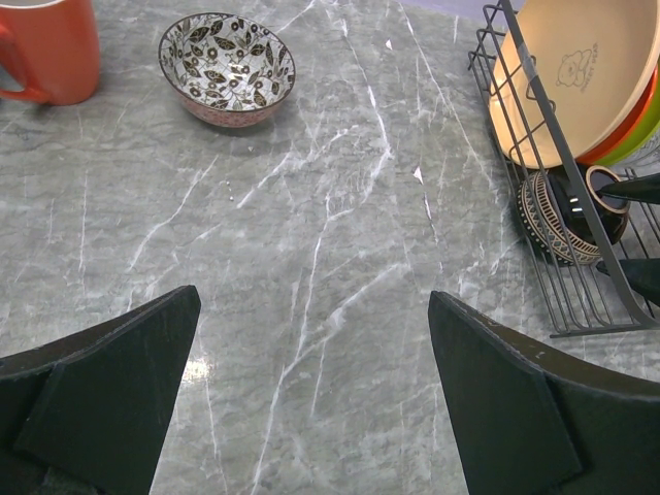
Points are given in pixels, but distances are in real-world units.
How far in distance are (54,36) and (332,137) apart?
24.6 centimetres

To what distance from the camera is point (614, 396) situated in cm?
5.3

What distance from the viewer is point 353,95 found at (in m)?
0.456

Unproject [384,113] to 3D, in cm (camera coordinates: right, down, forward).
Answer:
(6.3, -15.5, 45.8)

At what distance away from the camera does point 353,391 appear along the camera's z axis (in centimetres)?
32.2

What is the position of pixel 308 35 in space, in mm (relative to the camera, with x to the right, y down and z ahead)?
(-23, -255, 476)

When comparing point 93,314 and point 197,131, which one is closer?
point 93,314

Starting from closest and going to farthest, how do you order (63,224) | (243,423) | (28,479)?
1. (28,479)
2. (243,423)
3. (63,224)

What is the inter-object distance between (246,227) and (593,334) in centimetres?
36.0

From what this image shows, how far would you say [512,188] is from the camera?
46.1 cm

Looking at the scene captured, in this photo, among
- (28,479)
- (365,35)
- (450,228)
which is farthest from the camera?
(365,35)

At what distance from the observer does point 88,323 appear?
0.949 ft

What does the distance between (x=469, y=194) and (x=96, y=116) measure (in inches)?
14.88

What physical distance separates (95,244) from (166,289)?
6.5 centimetres

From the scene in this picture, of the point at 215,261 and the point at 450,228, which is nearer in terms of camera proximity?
the point at 215,261

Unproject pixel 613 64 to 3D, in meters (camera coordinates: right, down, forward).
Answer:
(0.251, -0.164, 0.352)

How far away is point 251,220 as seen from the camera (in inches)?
14.11

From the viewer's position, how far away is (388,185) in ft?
1.370

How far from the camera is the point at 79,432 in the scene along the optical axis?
80 millimetres

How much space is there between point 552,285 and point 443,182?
158 mm

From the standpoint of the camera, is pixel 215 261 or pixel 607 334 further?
pixel 607 334

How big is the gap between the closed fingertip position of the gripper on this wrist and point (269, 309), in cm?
18.8

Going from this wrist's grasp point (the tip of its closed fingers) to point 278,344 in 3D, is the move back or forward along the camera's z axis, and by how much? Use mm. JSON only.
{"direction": "forward", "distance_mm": 172}

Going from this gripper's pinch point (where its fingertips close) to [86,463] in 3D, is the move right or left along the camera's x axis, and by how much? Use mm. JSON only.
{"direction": "left", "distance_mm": 44}

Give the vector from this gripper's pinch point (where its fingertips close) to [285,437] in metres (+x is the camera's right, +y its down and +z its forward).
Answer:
(-0.026, 0.120, 0.146)

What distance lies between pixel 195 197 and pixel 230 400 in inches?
6.79

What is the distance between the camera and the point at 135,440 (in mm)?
103
